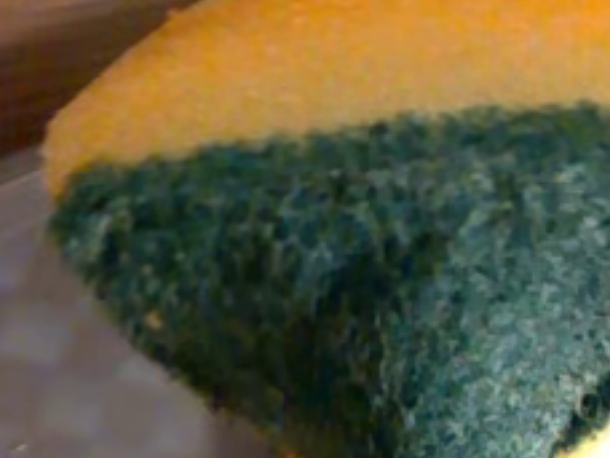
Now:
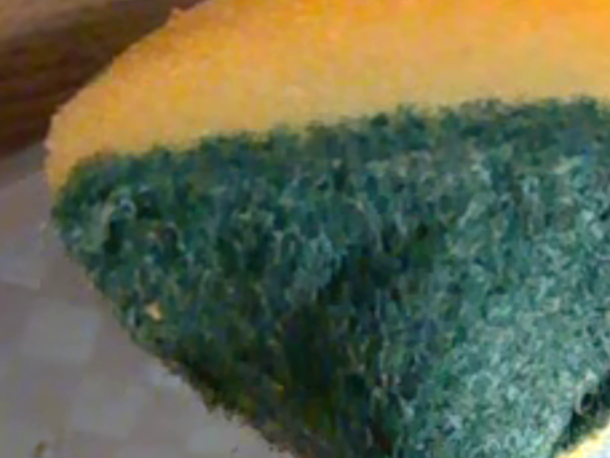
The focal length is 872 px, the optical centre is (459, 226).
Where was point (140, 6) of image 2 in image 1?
[120, 21]
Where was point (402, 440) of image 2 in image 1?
moved
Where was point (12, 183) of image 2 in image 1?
out of view
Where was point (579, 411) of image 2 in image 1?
on the gripper
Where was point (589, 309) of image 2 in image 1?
moved
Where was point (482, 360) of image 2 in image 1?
moved
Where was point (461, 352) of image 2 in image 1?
moved
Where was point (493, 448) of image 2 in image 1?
moved
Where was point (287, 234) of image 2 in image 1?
on the gripper
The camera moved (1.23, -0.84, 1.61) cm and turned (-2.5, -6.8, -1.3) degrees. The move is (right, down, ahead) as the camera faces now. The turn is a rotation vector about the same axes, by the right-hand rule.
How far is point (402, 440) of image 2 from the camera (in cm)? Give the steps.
In image 1: it moved, so can't triangulate
Depth by eye ≈ 6.6 cm
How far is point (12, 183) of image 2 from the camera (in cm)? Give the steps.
In image 1: out of view, so can't triangulate
Depth by eye ≈ 15.8 cm
